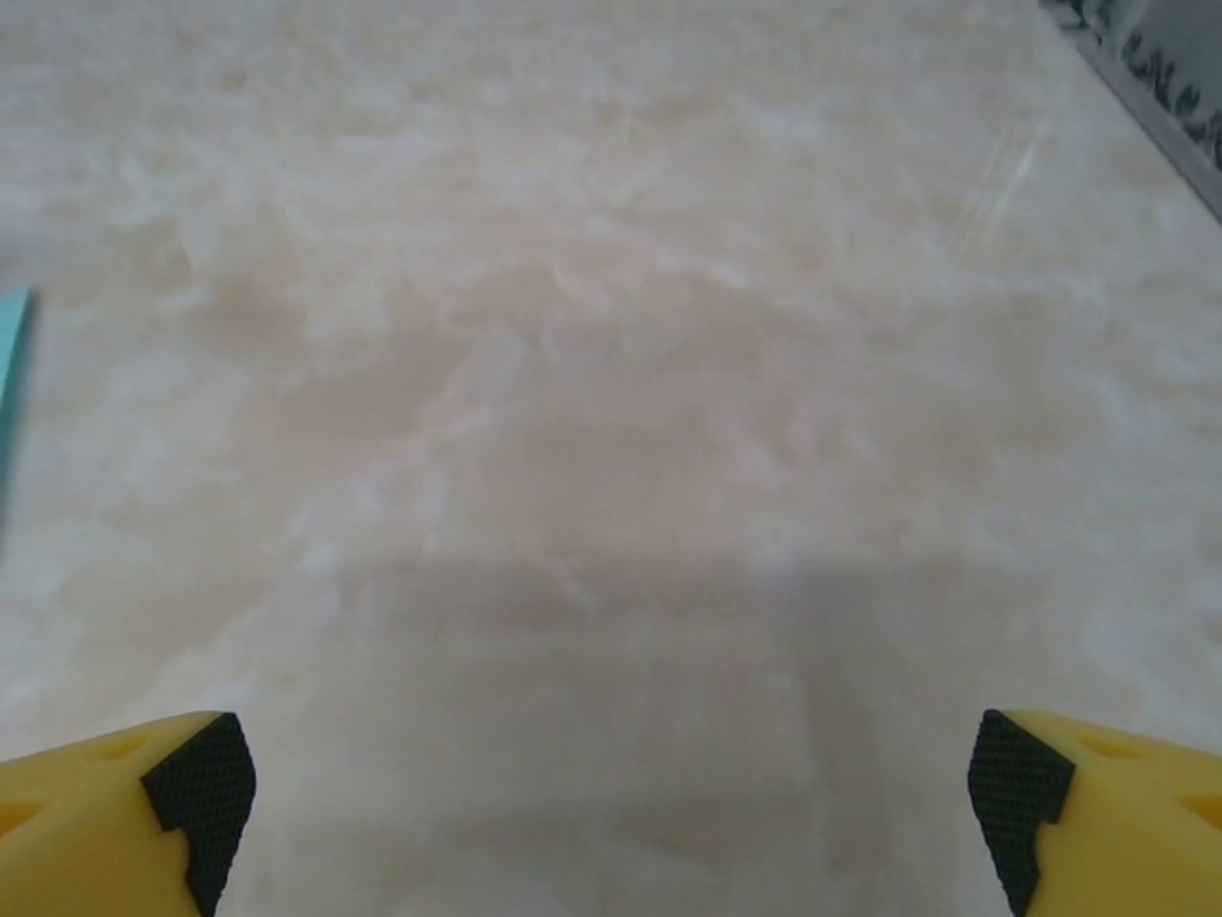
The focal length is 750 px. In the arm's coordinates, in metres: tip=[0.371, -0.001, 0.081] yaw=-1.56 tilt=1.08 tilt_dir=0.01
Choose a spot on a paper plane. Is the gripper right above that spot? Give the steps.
Paper plane: at (8, 331)
Where the gripper would land: (616, 849)
Gap right in the picture: about -0.183 m
Gap up in the picture: about 0.140 m
Picture right, in the arm's axes = (cos(yaw), sin(yaw)) = (cos(-1.56), sin(-1.56)) = (0.011, -1.000)
Picture up, in the arm's axes = (-sin(yaw), cos(yaw)) = (1.000, 0.011)
Move = gap right * picture right + gap up * picture up = -0.183 * (0.011, -1.000) + 0.140 * (1.000, 0.011) = (0.138, 0.185) m
New position = tip + move = (0.371, -0.001) + (0.138, 0.185) = (0.509, 0.184) m
Distance to move = sqrt(0.138^2 + 0.185^2) = 0.231 m
Lined up (within 0.02 m)? 0.231 >= 0.02, so no
